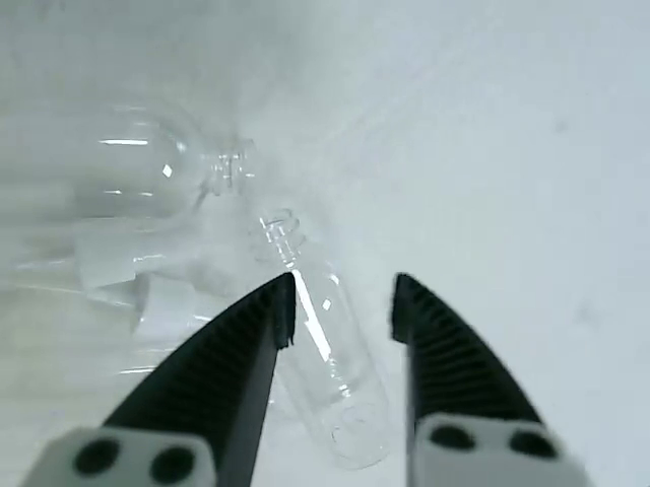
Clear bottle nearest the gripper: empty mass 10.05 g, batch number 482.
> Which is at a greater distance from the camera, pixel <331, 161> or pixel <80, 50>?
Pixel <331, 161>.
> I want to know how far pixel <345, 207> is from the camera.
201 millimetres.
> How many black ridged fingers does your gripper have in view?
Two
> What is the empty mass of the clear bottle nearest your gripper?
10.05 g
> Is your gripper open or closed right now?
Open
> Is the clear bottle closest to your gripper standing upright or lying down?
It is lying on its side.
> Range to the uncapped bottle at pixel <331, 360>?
217 millimetres.
